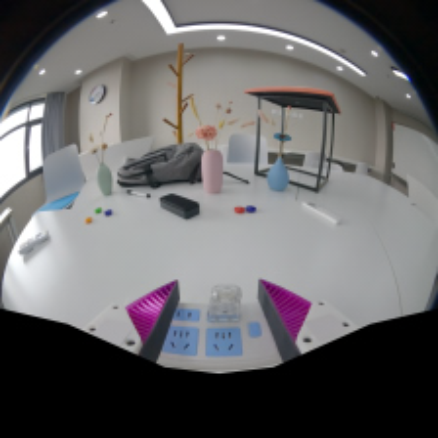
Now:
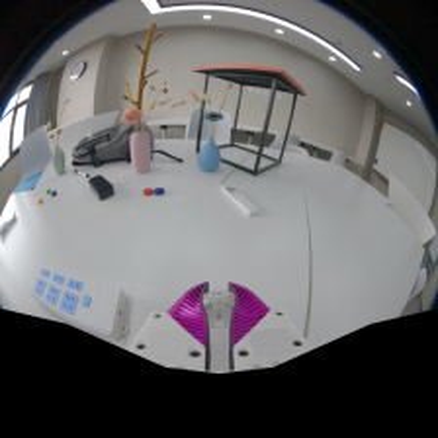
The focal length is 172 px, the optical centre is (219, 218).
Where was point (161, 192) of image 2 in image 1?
[253, 210]
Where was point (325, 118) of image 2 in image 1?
[344, 131]
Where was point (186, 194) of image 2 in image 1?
[275, 211]
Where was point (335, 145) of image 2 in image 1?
[356, 157]
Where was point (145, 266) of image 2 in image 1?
[283, 278]
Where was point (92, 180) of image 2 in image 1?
[167, 199]
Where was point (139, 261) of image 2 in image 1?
[274, 273]
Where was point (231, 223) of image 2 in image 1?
[327, 232]
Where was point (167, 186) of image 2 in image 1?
[252, 205]
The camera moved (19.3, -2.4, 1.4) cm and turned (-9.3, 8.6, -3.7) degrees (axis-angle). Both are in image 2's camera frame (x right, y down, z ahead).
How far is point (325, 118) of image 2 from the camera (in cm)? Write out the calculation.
Same point in image 1: (344, 131)
Lens distortion: too large to triangulate
Depth by eye ≈ 241.6 cm
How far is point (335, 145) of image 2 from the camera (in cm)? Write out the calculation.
Same point in image 1: (356, 157)
Lens distortion: too large to triangulate
Depth by eye ≈ 280.0 cm
